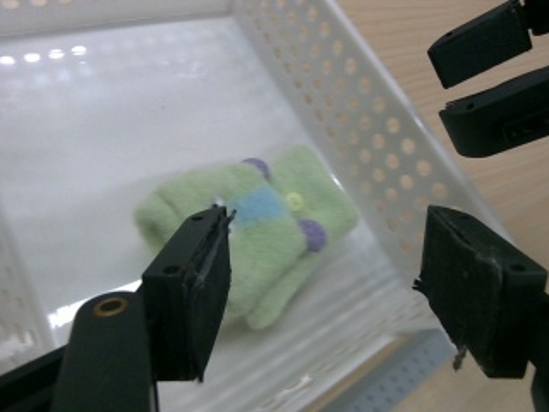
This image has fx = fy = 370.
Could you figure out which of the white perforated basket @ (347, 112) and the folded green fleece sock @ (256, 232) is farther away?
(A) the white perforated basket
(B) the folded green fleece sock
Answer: A
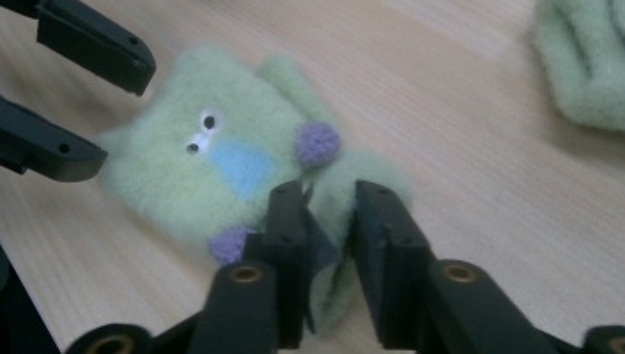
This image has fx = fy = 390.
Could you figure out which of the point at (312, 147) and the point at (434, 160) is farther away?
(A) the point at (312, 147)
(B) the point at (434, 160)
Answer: B
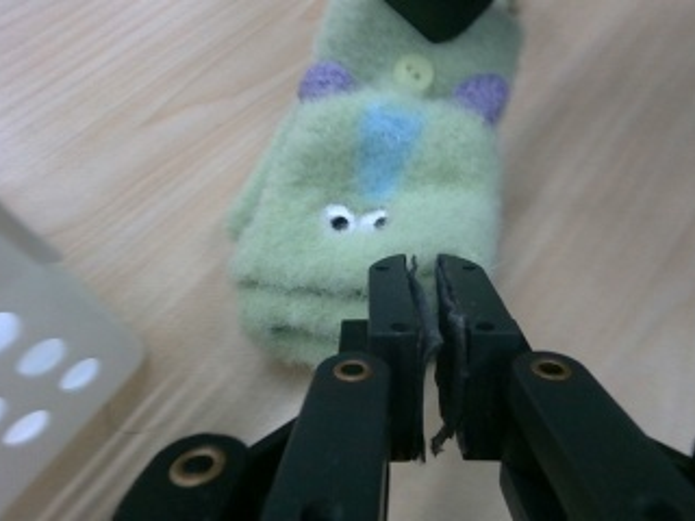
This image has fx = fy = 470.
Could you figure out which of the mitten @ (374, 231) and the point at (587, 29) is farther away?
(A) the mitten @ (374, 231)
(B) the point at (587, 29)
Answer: B
